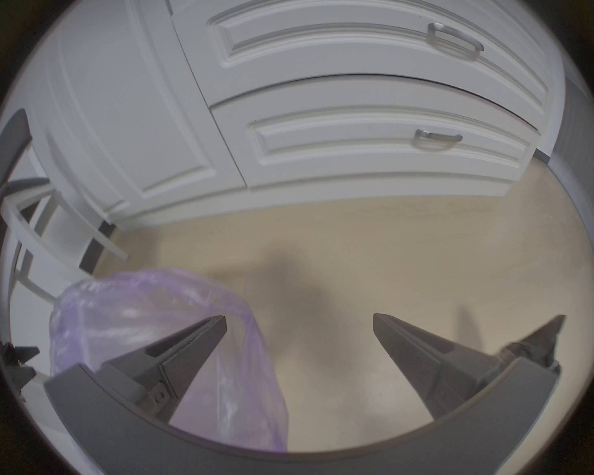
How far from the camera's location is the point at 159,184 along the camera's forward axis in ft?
1.098

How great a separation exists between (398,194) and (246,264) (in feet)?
1.290

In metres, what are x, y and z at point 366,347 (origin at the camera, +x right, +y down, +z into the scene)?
(0.106, 0.167, 0.204)

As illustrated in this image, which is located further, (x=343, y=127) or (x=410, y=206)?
(x=410, y=206)

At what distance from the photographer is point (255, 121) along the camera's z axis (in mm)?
227

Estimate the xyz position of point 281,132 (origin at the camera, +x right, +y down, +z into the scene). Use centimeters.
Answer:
(-2.5, -18.1, 24.5)

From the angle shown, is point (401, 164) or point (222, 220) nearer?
point (401, 164)

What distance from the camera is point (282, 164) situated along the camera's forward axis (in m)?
0.299

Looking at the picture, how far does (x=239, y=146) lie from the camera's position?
0.870 feet

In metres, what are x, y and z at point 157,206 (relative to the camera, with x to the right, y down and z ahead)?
(-0.435, -0.100, 0.400)

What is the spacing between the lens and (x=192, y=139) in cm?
24.5

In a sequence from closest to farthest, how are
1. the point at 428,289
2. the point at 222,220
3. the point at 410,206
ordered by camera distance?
the point at 428,289 → the point at 410,206 → the point at 222,220

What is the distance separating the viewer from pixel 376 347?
0.200 m

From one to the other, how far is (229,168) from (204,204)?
0.540ft

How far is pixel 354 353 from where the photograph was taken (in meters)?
0.203

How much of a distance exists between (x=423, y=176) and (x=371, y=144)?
0.162 m

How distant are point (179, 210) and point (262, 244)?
318mm

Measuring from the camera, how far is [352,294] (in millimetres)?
255

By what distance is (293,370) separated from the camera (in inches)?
8.03

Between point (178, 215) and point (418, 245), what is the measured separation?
0.665m

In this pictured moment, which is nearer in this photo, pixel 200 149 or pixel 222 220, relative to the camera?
pixel 200 149

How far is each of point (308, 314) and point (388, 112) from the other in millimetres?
359

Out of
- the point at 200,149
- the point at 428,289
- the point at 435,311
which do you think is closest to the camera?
the point at 435,311
